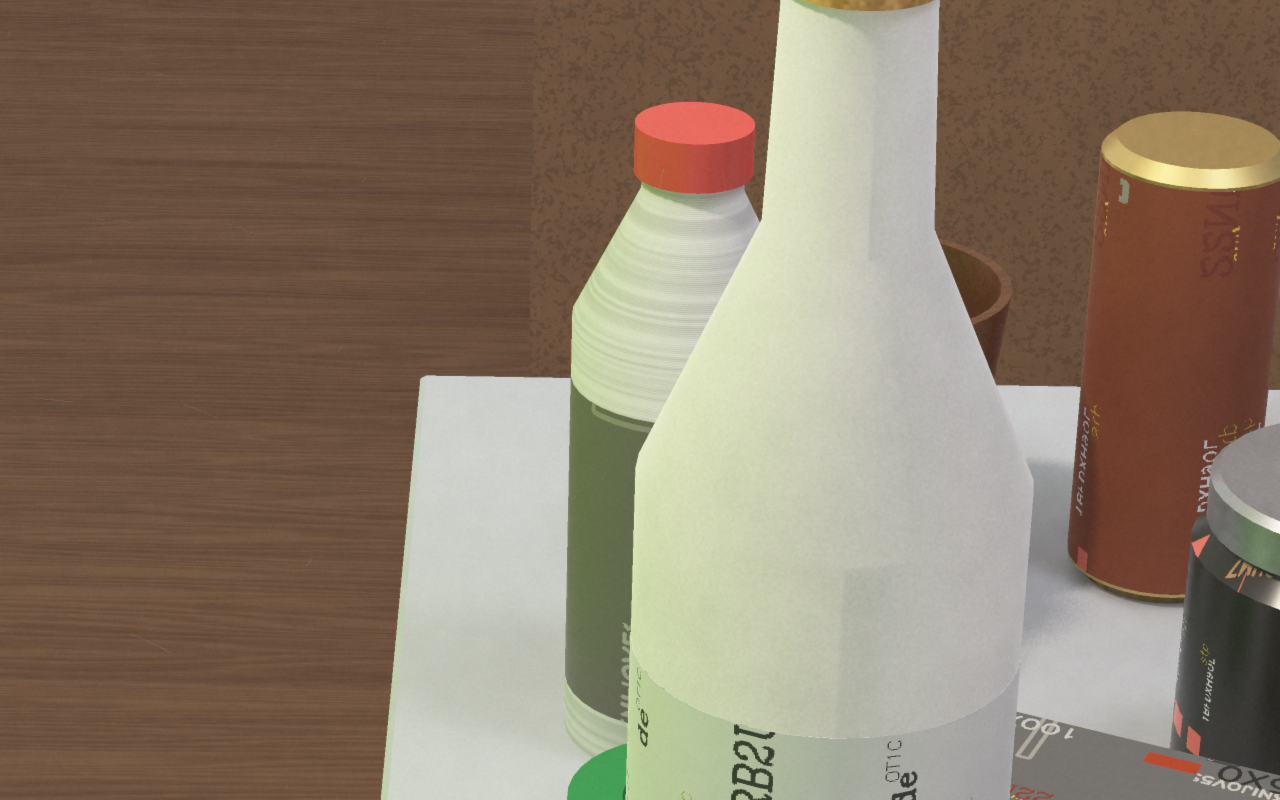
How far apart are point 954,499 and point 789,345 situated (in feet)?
0.137

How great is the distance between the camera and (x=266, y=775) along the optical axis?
2271mm

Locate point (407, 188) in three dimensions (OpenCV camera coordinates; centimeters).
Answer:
(-20.3, -18.5, 317.4)

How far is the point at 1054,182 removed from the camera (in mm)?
2515

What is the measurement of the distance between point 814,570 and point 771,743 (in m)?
0.038

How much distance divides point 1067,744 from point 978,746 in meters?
0.138

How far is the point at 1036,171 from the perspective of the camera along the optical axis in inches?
98.85

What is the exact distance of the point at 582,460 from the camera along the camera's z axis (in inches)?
36.51

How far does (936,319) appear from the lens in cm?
66.4

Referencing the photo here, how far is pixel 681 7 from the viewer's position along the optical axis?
2457 millimetres

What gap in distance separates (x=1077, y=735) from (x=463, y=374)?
2014mm

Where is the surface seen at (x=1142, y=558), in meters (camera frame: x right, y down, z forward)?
(0.143, 0.045, 1.036)

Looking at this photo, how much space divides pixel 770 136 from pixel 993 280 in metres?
0.362

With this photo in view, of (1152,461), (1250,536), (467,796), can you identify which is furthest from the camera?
(1152,461)

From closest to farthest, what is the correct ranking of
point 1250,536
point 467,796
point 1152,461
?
point 1250,536 → point 467,796 → point 1152,461

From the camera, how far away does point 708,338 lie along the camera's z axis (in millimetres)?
677

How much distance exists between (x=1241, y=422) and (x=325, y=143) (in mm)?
2303

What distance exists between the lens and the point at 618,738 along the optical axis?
949 mm

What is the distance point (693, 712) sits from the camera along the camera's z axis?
0.683 metres

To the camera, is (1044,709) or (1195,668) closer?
(1195,668)

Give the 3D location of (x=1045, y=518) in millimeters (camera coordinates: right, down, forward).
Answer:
(122, 36, 1093)

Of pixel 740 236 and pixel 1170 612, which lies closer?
pixel 740 236

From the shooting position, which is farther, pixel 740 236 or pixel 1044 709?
pixel 1044 709
